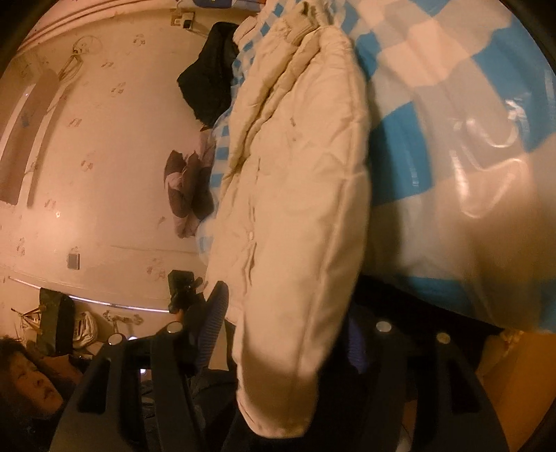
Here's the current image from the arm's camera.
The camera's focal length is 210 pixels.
Work out how far the surface at 206,238 is from the camera's viewpoint. Roughly 70.0 centimeters
Am I right that the surface at 151,120 is closer to the camera than the surface at 419,257, or not? Yes or no? No
distance camera the surface at 144,366 Roughly 6.2 centimeters
the depth at the surface at 209,163? Roughly 76.3 centimeters
How far is it from the surface at 144,366 over to the surface at 419,257? Roughly 14.3 centimeters
Give me the depth of the surface at 414,225. Roughly 9.6 centimeters
camera to the surface at 390,163 distance pls Roughly 10.7 centimeters
